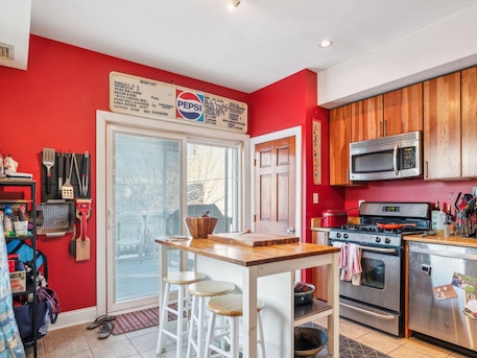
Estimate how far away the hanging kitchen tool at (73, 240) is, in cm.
301.6
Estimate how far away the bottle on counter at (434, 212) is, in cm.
310.2
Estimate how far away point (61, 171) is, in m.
2.939
